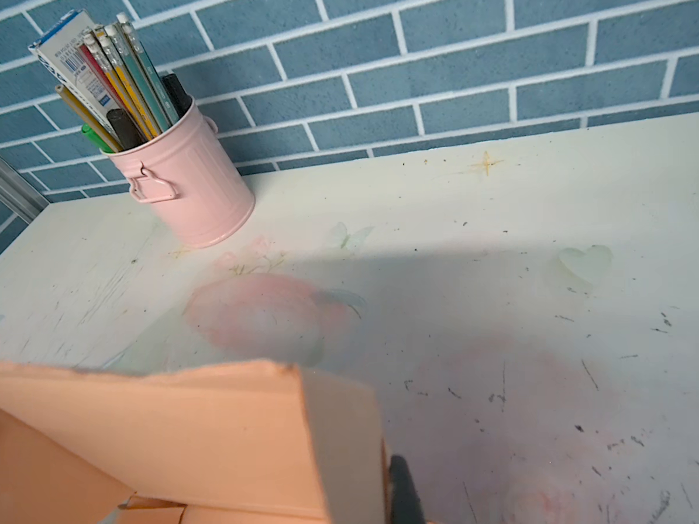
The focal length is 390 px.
At what distance from the camera does the spot at (645, 400) appear (m)? Return JSON.

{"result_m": 0.209}

Is the separation between the spot at (511, 161) and the camera under 0.2 metres? Return JSON.

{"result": false}

Depth of the spot at (72, 465) from the viewer (m)? Return JSON.

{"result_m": 0.166}

What's the depth to the spot at (646, 290) (m)? Return JSON.

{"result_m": 0.246}

How far is the spot at (659, 365) from where the picture was taken (m)? Return JSON.

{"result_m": 0.217}

Which has the larger distance to the camera, the spot at (685, 286) or the spot at (519, 179)? Return JSON.

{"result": "spot at (519, 179)"}

Measure how far the spot at (685, 286) and the spot at (511, 161) are from each other. Answer in m. Return JSON.

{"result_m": 0.173}

how far apart the spot at (519, 179) and the spot at (659, 365)
Answer in m. Return JSON.

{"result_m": 0.181}

